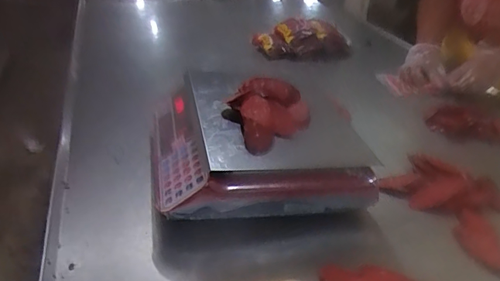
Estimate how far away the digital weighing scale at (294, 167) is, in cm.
75.6
